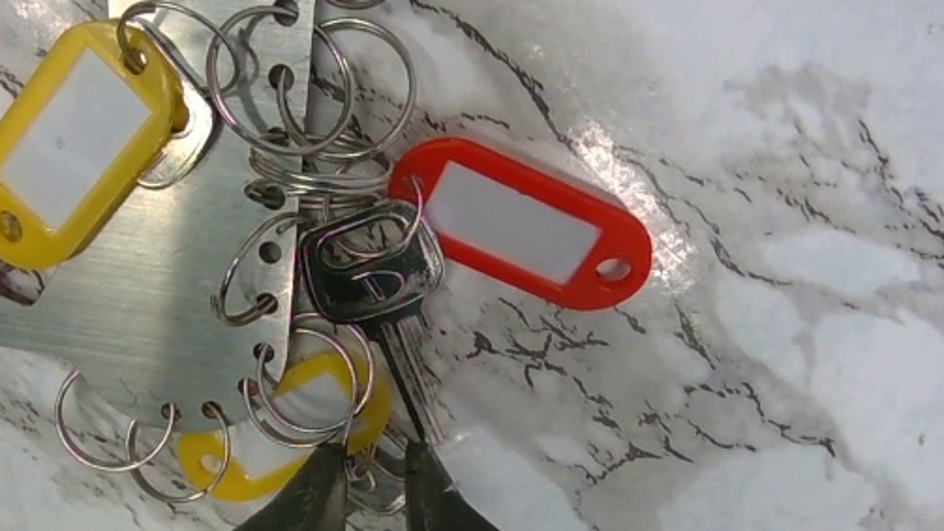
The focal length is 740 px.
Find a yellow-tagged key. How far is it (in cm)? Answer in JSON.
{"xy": [89, 122], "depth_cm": 12.2}
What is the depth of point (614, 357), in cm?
14.5
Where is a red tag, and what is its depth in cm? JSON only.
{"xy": [543, 235], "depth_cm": 13.3}
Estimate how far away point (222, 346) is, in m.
0.146
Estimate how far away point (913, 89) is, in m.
0.121
